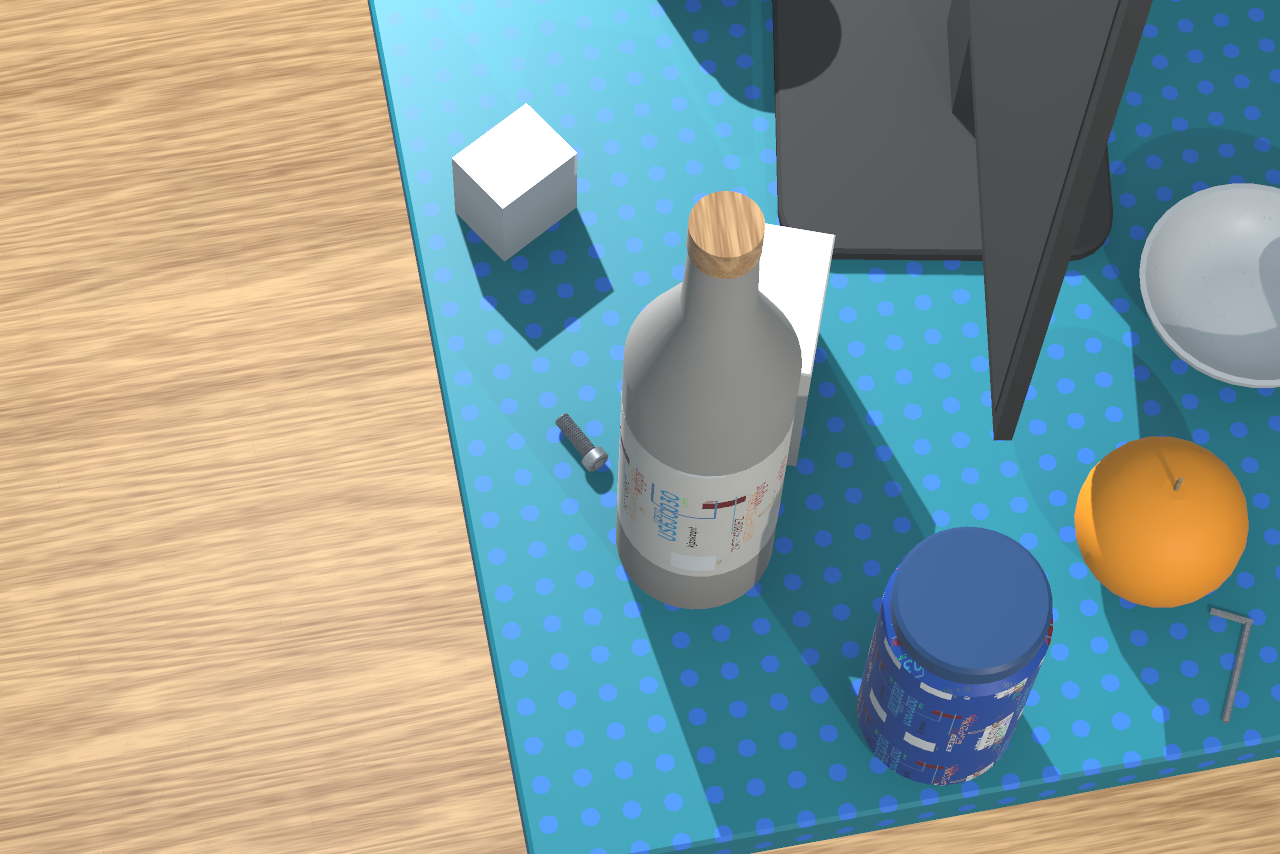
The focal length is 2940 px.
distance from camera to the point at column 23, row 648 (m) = 2.26
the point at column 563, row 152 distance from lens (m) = 1.44
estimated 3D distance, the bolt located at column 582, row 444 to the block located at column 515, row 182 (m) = 0.13
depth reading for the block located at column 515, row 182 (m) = 1.44
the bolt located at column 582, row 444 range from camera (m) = 1.42
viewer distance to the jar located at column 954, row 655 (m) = 1.24
